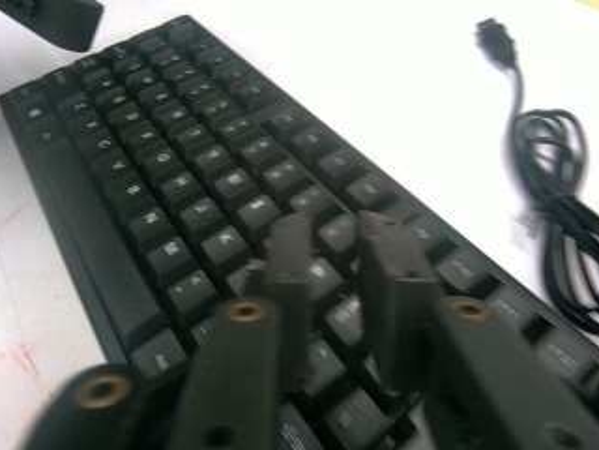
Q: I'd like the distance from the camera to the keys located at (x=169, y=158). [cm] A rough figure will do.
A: 18 centimeters.
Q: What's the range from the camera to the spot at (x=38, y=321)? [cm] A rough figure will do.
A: 16 centimeters.
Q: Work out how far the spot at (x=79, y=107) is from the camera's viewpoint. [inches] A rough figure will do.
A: 8 inches.
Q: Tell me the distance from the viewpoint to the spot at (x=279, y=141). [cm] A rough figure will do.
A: 19 centimeters.
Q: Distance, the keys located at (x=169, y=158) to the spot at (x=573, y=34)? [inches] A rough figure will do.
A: 11 inches.
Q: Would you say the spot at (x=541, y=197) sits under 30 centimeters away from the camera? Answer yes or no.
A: Yes.
